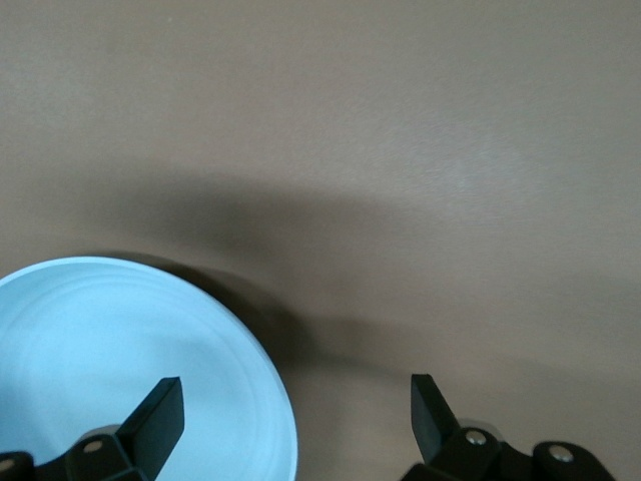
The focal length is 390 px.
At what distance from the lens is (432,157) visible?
19.7cm

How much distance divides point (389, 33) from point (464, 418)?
0.207m

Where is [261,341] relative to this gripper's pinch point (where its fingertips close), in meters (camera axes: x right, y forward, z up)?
(-0.024, 0.055, 0.004)

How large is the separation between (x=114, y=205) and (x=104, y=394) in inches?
4.34

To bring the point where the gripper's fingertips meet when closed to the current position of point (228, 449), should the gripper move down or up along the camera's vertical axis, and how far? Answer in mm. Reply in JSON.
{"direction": "down", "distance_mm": 59}

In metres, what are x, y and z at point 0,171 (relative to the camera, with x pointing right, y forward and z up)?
(-0.185, 0.221, 0.040)

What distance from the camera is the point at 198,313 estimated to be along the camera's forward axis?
8.23 inches

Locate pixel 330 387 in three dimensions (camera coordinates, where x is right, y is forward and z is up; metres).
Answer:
(0.004, 0.218, -0.082)

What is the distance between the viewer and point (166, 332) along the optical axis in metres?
0.215

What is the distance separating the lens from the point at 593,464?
9.2cm

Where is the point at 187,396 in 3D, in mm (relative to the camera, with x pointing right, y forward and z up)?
(-77, 220, -88)

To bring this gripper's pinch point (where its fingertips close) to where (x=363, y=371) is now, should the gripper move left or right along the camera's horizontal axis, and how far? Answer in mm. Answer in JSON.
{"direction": "right", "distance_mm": 33}

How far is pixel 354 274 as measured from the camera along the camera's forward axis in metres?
0.209

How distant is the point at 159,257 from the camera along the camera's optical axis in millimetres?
218

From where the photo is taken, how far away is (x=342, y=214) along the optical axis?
0.205m

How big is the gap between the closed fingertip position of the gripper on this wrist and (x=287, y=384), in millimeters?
61

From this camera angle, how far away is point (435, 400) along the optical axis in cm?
12.6

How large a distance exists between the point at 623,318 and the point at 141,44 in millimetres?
288

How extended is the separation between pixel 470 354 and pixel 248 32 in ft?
0.671

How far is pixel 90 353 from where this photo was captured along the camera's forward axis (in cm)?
22.2

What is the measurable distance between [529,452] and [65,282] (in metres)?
0.268

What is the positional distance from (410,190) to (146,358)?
17.3cm
